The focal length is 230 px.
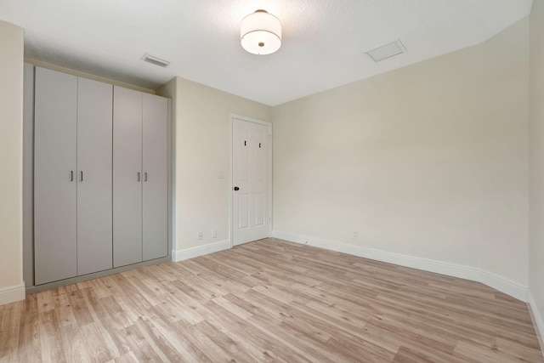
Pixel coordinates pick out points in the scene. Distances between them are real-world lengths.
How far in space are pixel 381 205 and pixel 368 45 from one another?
6.56 ft

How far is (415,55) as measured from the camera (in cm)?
273

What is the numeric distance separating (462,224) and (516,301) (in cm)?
79

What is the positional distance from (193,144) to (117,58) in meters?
1.33

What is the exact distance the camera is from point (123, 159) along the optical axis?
2.92 meters

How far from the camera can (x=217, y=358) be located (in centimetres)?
147

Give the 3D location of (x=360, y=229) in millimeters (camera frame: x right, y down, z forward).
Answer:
(1309, 714, 3439)

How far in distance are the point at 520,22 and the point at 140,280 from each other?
15.2 ft

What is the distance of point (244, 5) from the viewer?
1.94 m

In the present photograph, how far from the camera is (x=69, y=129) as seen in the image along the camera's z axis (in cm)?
254

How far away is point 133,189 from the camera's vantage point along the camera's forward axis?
2998mm

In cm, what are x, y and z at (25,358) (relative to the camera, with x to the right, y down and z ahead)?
(-155, 111, 147)

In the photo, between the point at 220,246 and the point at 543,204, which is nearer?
the point at 543,204

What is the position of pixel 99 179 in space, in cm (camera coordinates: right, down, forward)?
(-202, -2, 274)

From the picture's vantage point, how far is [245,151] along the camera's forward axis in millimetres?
4211

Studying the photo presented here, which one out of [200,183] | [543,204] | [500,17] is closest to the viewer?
[543,204]

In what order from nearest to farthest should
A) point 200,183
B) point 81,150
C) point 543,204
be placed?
point 543,204, point 81,150, point 200,183

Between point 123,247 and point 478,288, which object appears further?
point 123,247

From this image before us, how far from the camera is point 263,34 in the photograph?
1.96 metres

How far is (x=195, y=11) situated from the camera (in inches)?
78.5

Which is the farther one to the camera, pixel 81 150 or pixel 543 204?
pixel 81 150

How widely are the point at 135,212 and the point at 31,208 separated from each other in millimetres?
951

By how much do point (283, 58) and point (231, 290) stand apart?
2.66m
